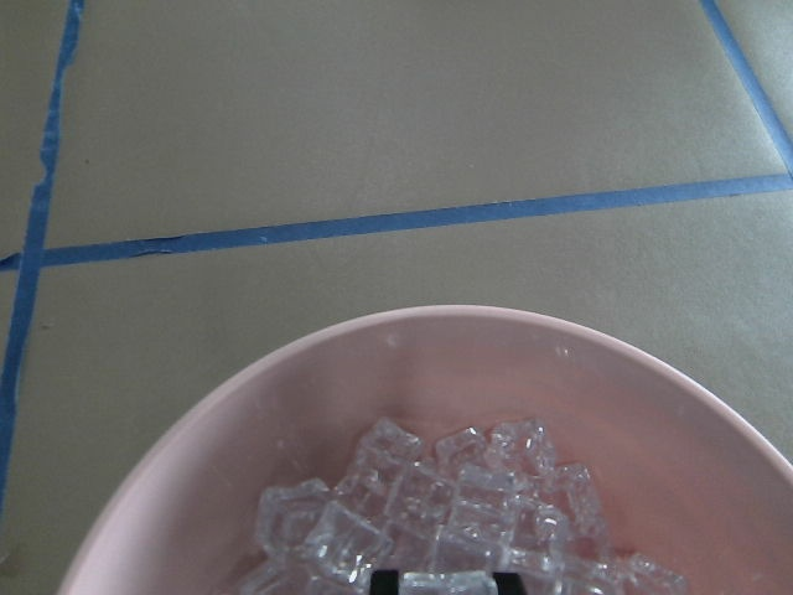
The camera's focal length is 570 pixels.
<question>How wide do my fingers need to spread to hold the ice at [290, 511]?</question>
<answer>0.020 m</answer>
